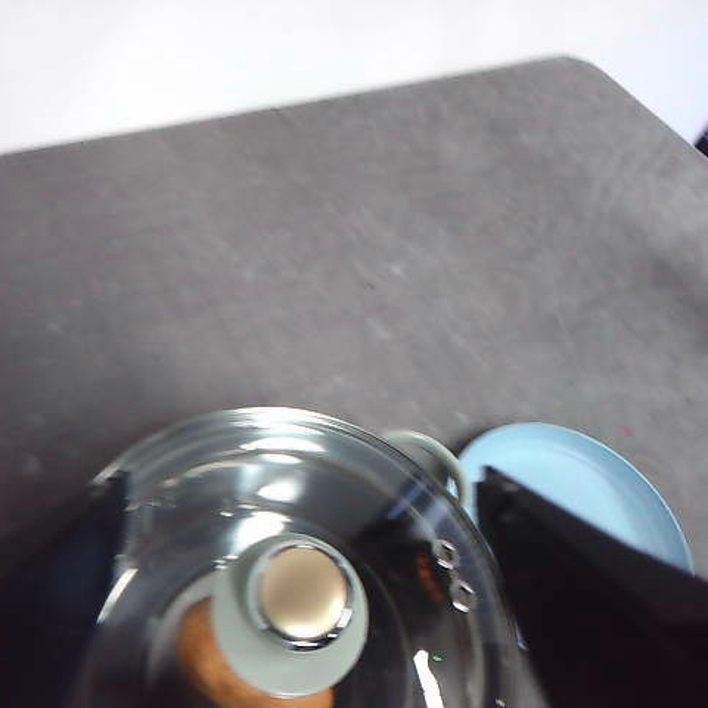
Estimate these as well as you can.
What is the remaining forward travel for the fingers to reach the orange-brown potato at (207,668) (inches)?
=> The orange-brown potato at (207,668): 6.1 inches.
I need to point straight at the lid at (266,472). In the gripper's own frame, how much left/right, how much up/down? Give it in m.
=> The sideways and vertical offset from the gripper's axis to the lid at (266,472) is 0.023 metres left and 0.137 metres down.
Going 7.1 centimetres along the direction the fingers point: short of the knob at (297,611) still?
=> Yep
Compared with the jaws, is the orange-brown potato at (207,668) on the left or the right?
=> Easy: left.
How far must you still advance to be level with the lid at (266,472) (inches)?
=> The lid at (266,472) is 9.4 inches ahead.
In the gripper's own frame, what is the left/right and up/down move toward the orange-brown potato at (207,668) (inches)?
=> It's 2.0 inches left and 8.0 inches down in the gripper's frame.
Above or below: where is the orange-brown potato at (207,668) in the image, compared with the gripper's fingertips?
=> In the image, the orange-brown potato at (207,668) is below the gripper's fingertips.
